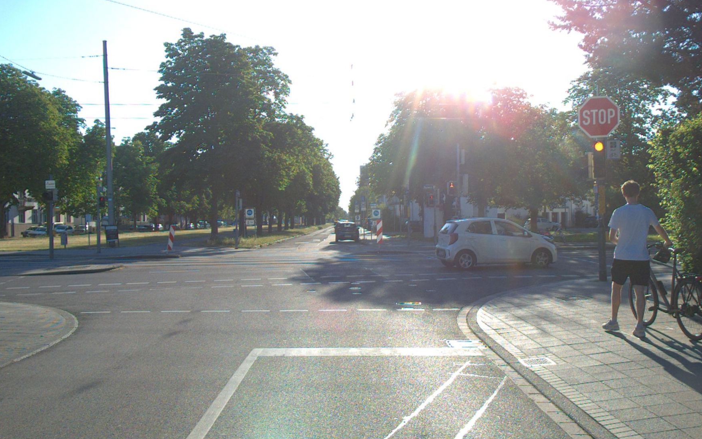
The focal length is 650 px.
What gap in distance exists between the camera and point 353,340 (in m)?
8.54

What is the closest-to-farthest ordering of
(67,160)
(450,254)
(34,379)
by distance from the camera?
(34,379) → (450,254) → (67,160)

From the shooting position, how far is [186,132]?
135 ft

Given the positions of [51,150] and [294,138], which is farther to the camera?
[51,150]

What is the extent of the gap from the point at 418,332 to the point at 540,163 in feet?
97.6

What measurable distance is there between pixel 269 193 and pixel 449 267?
47.4 metres

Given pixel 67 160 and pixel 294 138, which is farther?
pixel 67 160

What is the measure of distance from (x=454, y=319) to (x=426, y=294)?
3198 mm

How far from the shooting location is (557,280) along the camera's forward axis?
50.8ft

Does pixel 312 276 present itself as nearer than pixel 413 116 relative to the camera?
Yes

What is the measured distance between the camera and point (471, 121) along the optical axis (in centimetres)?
4348

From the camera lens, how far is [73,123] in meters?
73.9

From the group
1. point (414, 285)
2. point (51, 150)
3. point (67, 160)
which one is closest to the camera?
point (414, 285)

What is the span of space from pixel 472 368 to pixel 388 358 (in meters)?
1.01

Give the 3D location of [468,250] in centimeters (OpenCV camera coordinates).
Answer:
(343, 85, 1884)

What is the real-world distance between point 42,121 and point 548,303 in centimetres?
6184

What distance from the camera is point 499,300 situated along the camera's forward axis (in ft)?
40.6

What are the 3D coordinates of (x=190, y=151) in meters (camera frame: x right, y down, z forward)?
(-10.61, -4.29, 43.15)

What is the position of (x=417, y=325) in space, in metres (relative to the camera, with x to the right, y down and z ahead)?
(1.00, 1.54, 9.82)

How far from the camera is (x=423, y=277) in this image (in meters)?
16.8

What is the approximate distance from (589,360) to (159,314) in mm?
7140

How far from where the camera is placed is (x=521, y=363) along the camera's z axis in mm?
7105

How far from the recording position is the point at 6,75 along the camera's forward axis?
61737 mm
